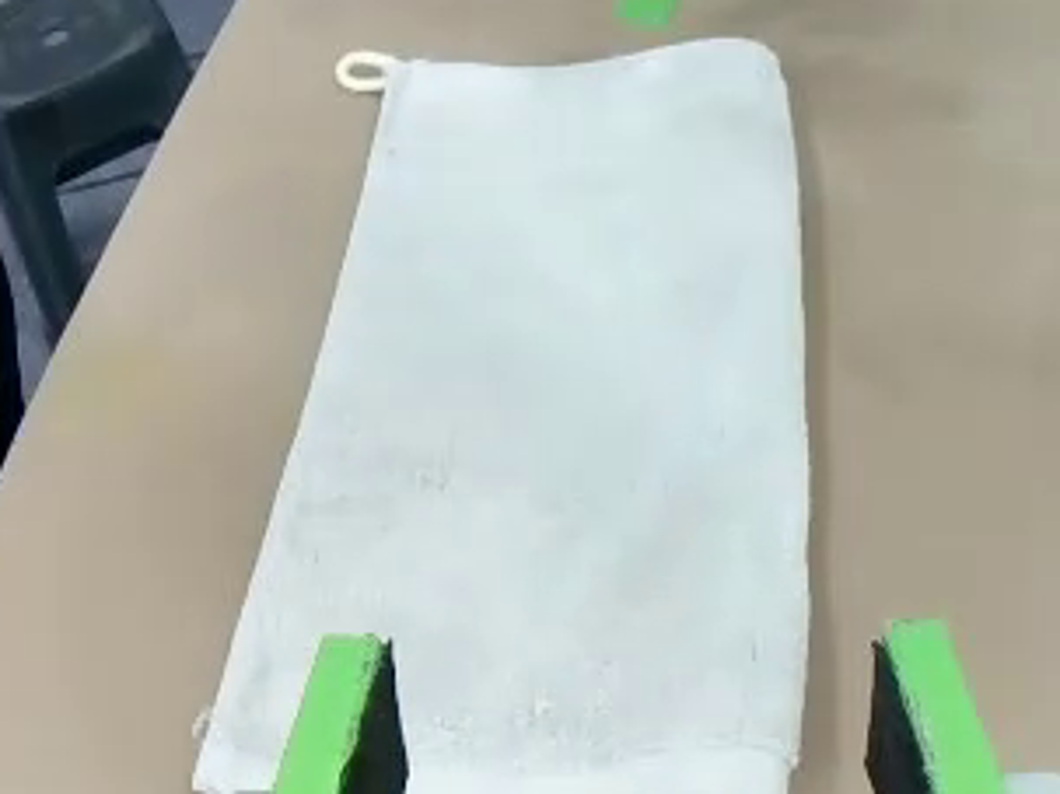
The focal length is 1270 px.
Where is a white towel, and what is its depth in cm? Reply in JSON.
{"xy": [550, 466], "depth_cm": 42.7}
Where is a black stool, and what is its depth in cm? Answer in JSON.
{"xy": [68, 71], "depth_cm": 136.5}
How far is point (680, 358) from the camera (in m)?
0.46
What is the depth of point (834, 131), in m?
0.54
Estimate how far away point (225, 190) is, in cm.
52.5
